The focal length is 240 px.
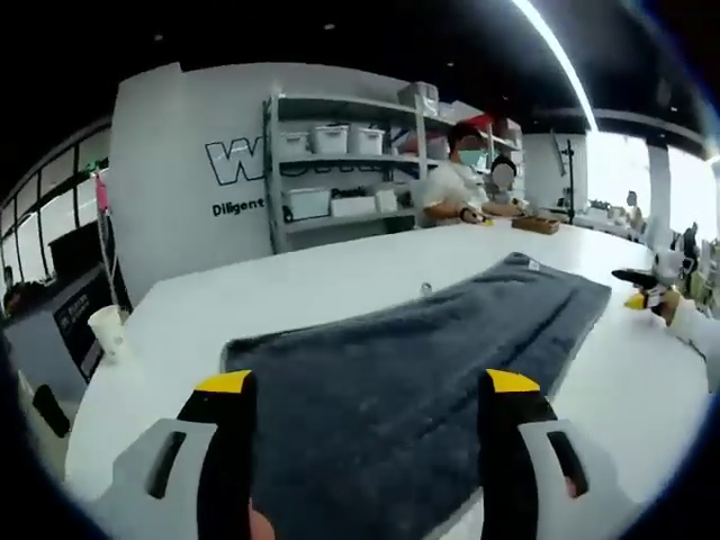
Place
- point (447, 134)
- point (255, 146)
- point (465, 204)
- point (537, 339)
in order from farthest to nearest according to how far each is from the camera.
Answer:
point (447, 134)
point (255, 146)
point (465, 204)
point (537, 339)

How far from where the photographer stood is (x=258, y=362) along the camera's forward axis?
0.25 metres

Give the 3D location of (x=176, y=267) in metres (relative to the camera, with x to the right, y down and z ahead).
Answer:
(-1.895, -0.021, 1.848)

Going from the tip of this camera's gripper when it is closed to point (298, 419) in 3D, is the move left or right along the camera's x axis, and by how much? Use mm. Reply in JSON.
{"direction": "left", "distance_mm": 58}

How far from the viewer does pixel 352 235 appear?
2722 millimetres

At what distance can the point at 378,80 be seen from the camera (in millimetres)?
2420

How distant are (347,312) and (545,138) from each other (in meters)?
6.25

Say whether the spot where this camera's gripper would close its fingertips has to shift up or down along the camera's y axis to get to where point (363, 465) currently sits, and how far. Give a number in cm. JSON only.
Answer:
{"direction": "down", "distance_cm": 9.9}

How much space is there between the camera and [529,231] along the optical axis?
40.94 inches

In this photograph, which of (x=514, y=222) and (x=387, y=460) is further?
(x=514, y=222)

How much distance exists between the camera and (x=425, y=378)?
222 mm

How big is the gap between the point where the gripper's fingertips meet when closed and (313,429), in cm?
10.9

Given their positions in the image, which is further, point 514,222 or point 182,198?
point 182,198

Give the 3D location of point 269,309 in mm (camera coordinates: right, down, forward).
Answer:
(-178, 76, 416)

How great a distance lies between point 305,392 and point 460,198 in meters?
1.43

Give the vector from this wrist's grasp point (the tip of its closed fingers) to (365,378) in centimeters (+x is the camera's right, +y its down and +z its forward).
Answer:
(0.3, 6.5, 11.0)

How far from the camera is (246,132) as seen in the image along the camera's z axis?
189.9 centimetres

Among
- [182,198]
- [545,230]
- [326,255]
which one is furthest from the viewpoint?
[182,198]

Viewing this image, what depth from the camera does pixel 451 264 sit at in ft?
1.96

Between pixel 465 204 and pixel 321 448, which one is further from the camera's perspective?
pixel 465 204

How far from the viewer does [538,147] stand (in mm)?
3997

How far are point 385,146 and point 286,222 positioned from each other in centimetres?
161.7

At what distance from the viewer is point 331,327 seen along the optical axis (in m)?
0.32

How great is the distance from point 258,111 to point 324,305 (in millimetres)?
2449

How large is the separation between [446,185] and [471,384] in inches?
54.38

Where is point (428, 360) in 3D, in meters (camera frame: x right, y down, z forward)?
(0.072, 0.103, 0.251)

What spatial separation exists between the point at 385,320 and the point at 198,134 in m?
2.52
